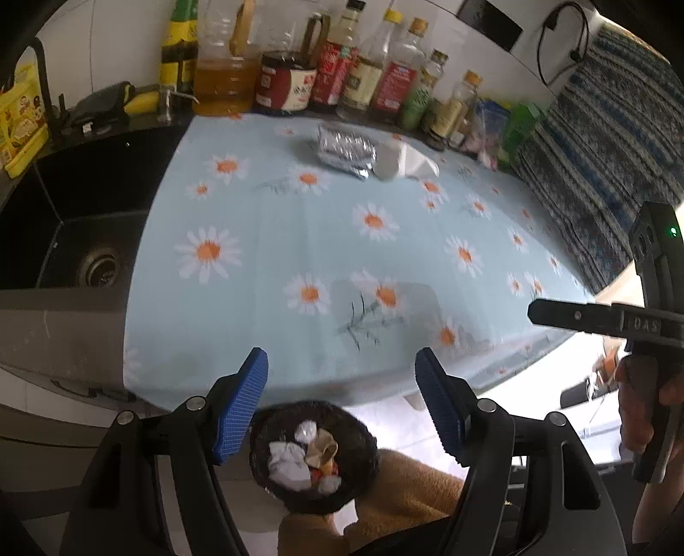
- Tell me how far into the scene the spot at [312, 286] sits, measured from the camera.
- Approximately 235 mm.
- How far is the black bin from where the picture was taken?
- Approximately 492 mm.
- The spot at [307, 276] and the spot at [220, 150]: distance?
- Approximately 228 mm.
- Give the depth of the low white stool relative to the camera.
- No low white stool visible.
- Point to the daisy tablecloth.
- [342, 239]
